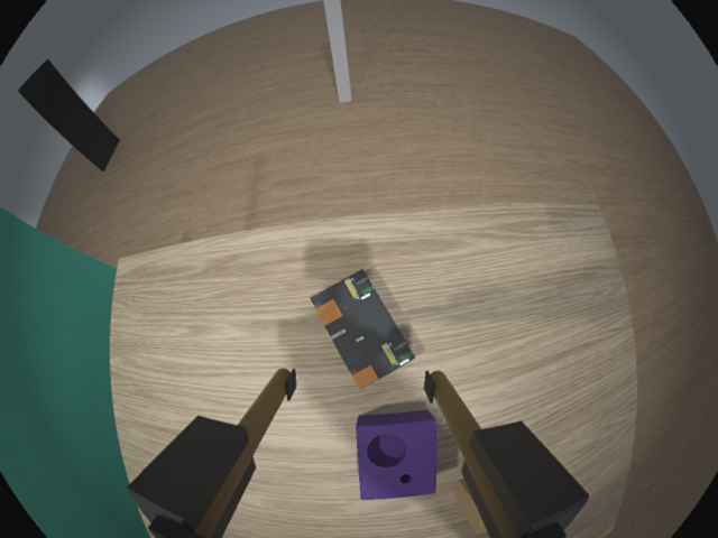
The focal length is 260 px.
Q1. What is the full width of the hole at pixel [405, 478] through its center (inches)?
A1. 0.4 inches

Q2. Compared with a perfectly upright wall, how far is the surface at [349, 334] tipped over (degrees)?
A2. 90 deg

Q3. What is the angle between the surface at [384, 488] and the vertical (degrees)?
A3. 90 deg

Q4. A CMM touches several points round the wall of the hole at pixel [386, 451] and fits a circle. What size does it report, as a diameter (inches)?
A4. 1.3 inches

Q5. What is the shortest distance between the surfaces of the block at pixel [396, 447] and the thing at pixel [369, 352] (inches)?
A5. 1.1 inches

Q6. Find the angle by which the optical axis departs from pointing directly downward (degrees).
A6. 18 deg

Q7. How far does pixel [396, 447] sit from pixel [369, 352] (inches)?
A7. 3.7 inches

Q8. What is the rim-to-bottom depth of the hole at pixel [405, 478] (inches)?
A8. 0.5 inches

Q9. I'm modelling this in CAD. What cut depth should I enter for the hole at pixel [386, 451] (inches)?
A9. 0.6 inches

